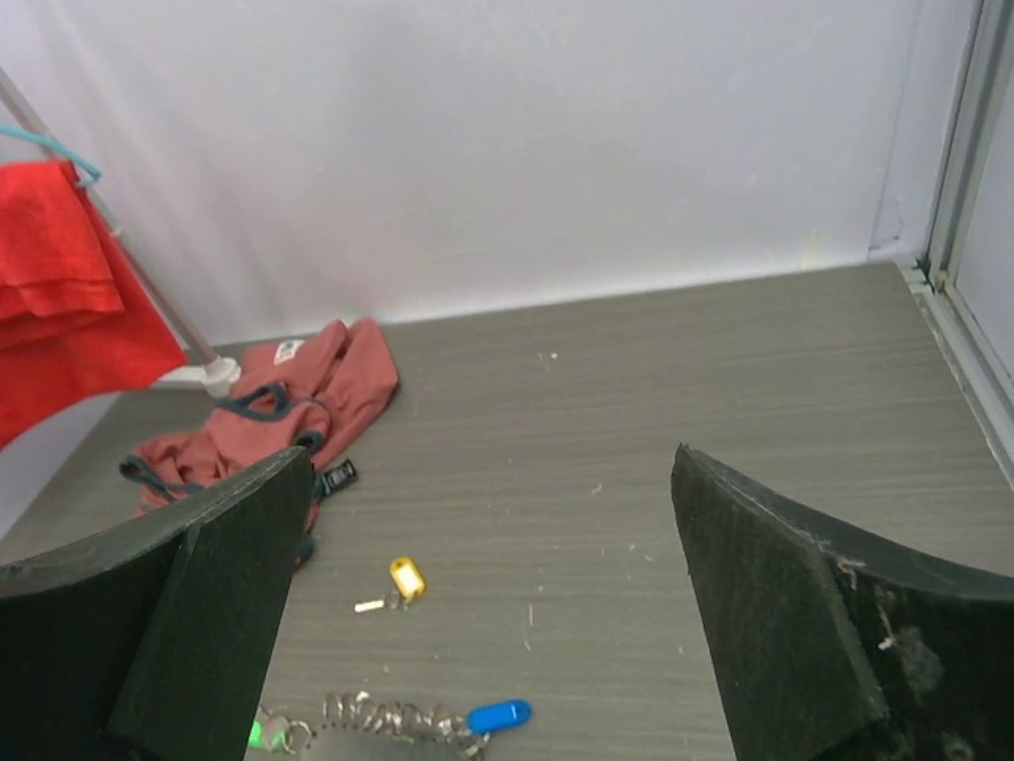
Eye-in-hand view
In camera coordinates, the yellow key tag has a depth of 574 mm.
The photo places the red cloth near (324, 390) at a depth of 802 mm.
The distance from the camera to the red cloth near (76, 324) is 646 mm.
